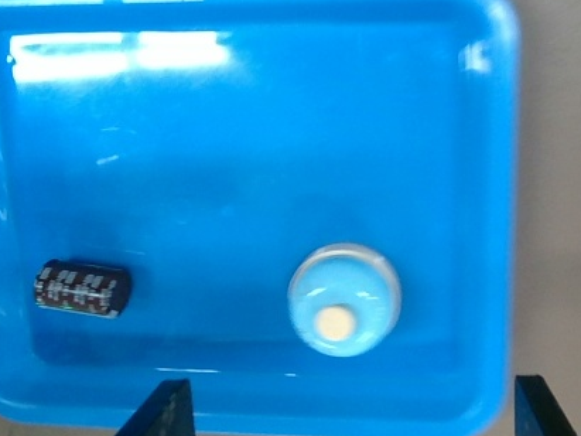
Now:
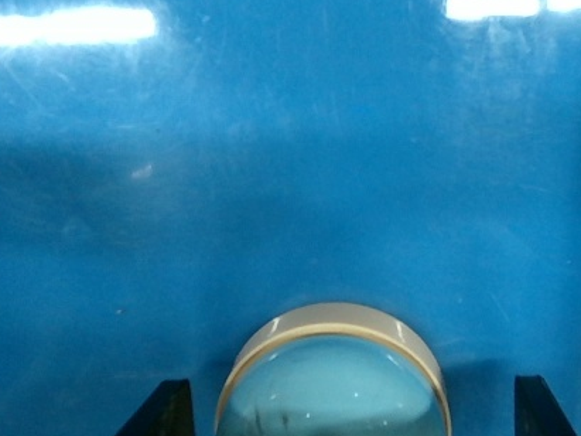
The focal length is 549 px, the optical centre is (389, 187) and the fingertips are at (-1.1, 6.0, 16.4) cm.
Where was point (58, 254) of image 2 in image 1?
[216, 218]
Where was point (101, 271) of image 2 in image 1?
[236, 225]
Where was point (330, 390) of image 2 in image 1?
[341, 276]
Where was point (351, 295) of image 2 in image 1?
[354, 239]
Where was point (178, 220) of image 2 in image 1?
[272, 202]
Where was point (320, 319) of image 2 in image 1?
[338, 249]
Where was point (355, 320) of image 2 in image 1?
[354, 250]
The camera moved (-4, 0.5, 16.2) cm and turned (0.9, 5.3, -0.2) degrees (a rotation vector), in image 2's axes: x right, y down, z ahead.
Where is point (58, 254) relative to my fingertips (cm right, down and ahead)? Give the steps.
In image 1: (216, 218)
Lens distortion: small
With the camera's turn undone = (216, 218) rotated by (-0.9, -5.3, 0.2) degrees = (158, 227)
Disparity in x = 158 - 58 = 100 px
Pixels from centre = 158 - 389 = -231 px
Depth = (focal length · move right - pixels from centre · move ahead) / disparity = (549 · (-4) - (-231) · 16.2) / 100 = (-2196 - (-3742.2)) / 100 = 1546.2 / 100 = 15.5 cm
Right of the camera = (x - centre x) · depth / focal length = (58 - 389) · 15.5 / 549 = -9.3 cm
Down from the camera = (y - centre y) · depth / focal length = (254 - 187) · 15.5 / 549 = 1.9 cm
Offset = (right, down, depth) - fingertips = (-9.3, 1.9, 15.5) - (-1.1, 6.0, 16.4) = (-8.2, -4.1, -0.9) cm
If I closed now, would that point be between the fingertips? no
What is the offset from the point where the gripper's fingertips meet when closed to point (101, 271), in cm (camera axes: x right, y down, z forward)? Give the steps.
In image 1: (236, 225)
Lens distortion: small
With the camera's turn undone = (236, 225) rotated by (-0.9, -5.3, 0.2) degrees = (179, 234)
Disparity in x = 179 - 101 = 78 px
Pixels from centre = 179 - 389 = -210 px
Depth = (focal length · move right - pixels from centre · move ahead) / disparity = (549 · (-4) - (-210) · 16.2) / 78 = (-2196 - (-3402)) / 78 = 1206 / 78 = 15.5 cm
Right of the camera = (x - centre x) · depth / focal length = (101 - 389) · 15.5 / 549 = -8.1 cm
Down from the camera = (y - centre y) · depth / focal length = (271 - 187) · 15.5 / 549 = 2.4 cm
Offset = (right, down, depth) - fingertips = (-8.1, 2.4, 15.5) - (-1.1, 6.0, 16.4) = (-7.0, -3.6, -0.9) cm
If I closed now, would that point be between the fingertips? no
